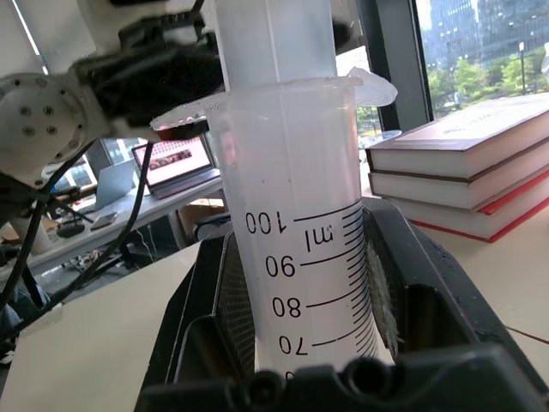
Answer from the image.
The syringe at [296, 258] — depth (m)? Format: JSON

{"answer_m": 0.073}

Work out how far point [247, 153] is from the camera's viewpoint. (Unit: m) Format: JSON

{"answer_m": 0.072}

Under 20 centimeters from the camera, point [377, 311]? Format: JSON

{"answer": true}

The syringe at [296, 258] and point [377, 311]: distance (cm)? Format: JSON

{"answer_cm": 2.6}

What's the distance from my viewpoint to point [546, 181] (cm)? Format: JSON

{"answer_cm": 44.2}

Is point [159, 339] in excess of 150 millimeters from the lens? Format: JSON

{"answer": false}

